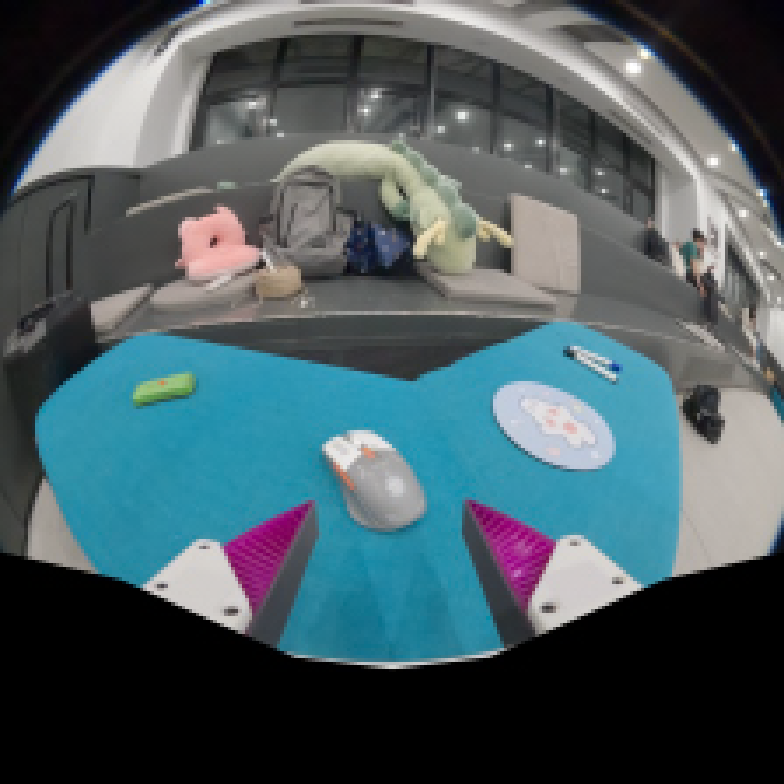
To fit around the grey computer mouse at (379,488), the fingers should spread 5.9 cm.
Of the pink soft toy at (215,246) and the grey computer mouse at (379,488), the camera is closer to the grey computer mouse.
